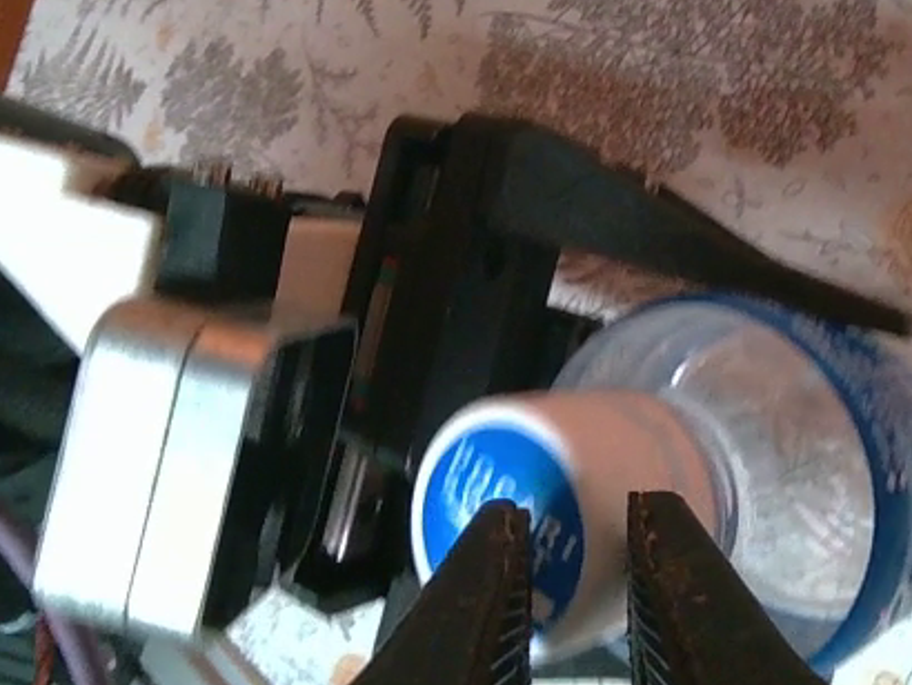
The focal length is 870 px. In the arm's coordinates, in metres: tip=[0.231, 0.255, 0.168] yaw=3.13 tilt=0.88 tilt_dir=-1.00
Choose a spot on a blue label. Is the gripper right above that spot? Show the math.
Blue label: pixel (494, 463)
Where the gripper would land: (582, 540)
Error right in the image ≈ -0.009 m
Error up in the image ≈ 0.008 m
Image right, in the arm's axes = (cos(yaw), sin(yaw)) = (cos(3.13), sin(3.13)) = (-1.000, 0.012)
Image up, in the arm's axes = (-sin(yaw), cos(yaw)) = (-0.012, -1.000)
Move = error right * image right + error up * image up = -0.009 * (-1.000, 0.012) + 0.008 * (-0.012, -1.000) = (0.009, -0.008) m
New position = tip + move = (0.231, 0.255) + (0.009, -0.008) = (0.240, 0.247) m
Distance to move = sqrt(0.009^2 + (-0.008)^2) = 0.012 m
Lined up (within 0.02 m)? 0.012 < 0.02, so yes
